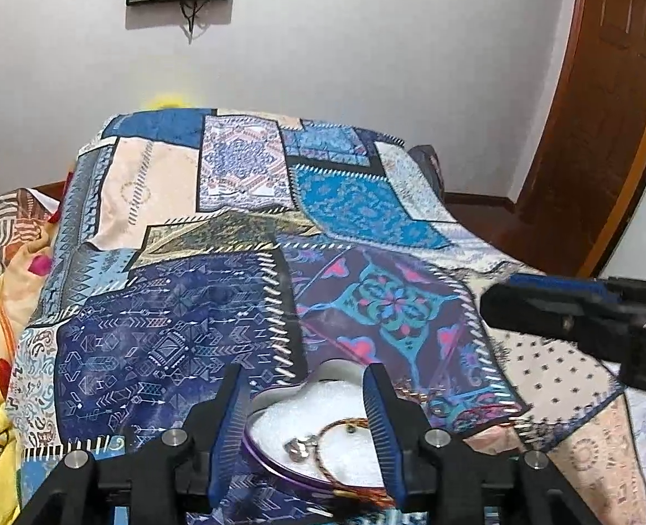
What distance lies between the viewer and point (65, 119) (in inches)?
40.48

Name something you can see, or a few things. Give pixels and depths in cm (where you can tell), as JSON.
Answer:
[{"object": "purple-rimmed box", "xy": [282, 471], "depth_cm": 16.3}, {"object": "wooden door", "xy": [605, 114]}, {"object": "braided bracelet", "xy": [334, 462]}, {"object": "patchwork bedspread", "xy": [207, 285], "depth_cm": 28.6}]

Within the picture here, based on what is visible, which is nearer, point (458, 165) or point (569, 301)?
point (569, 301)

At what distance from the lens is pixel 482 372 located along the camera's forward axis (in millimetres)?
297

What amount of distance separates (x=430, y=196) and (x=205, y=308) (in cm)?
61.5

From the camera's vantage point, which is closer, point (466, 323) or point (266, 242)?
point (466, 323)

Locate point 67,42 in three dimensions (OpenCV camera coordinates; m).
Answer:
(-0.980, -0.899, 0.836)

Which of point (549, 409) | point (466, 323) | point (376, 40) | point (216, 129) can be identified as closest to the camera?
point (549, 409)

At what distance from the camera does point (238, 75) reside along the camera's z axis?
3.980 feet

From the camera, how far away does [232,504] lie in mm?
158

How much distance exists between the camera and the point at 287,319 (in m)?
0.284

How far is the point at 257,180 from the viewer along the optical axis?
60.8 cm

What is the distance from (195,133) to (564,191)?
1996 millimetres

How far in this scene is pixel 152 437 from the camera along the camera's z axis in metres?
0.185

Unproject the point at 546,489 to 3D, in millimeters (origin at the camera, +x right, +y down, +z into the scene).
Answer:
(50, 48, 50)

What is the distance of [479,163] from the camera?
1878 millimetres

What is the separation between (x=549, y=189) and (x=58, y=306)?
231.5cm

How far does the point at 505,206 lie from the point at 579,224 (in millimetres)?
622
